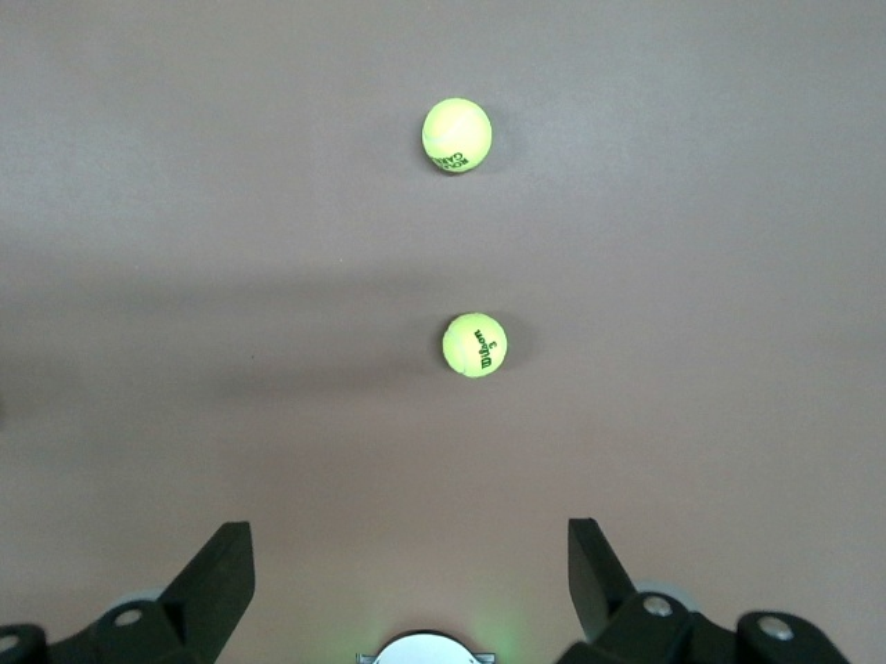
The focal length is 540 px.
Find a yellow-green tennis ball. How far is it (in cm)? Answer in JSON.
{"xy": [457, 132], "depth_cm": 50.0}
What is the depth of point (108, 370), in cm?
62.3
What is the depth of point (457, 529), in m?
0.671
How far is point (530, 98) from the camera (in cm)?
54.8
